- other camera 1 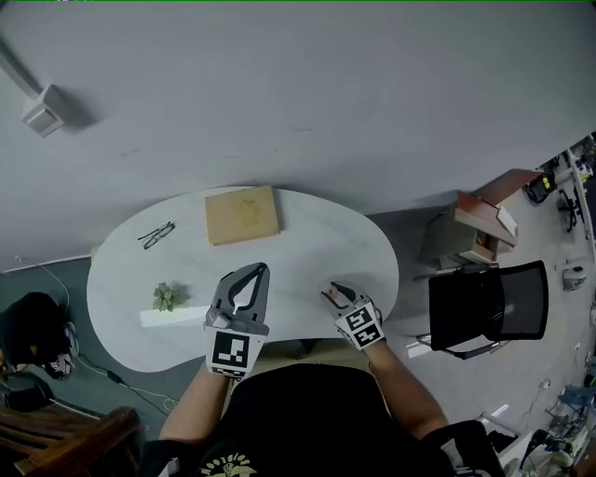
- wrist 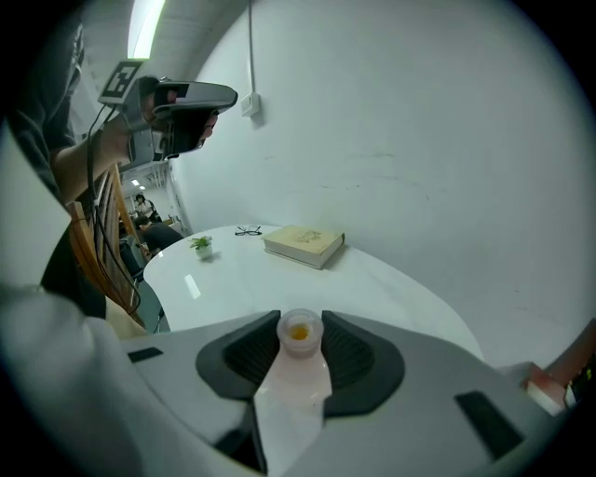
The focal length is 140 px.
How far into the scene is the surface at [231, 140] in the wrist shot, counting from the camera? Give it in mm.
706

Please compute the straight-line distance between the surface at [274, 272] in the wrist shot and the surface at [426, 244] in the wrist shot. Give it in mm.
444

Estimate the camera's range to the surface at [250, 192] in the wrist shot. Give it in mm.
770

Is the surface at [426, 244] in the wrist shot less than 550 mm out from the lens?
yes

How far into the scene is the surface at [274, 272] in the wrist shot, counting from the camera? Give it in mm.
381

